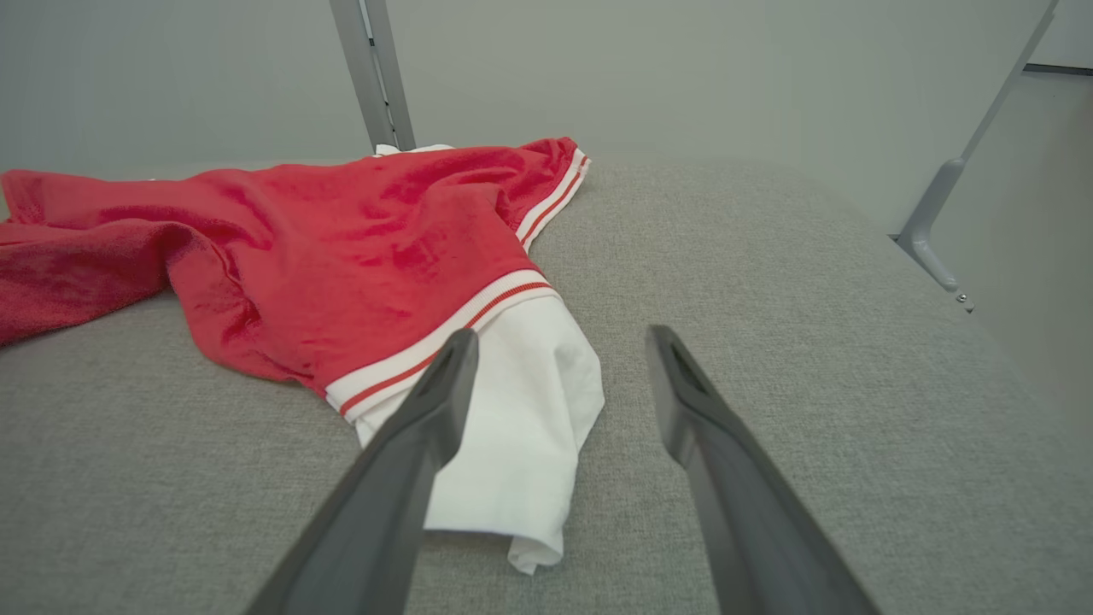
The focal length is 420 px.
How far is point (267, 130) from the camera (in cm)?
69.2
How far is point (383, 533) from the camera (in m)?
0.060
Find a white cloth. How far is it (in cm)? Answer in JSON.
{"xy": [502, 488], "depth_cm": 14.3}
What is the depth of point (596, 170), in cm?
37.9
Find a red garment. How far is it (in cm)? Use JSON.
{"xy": [324, 261], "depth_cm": 22.4}
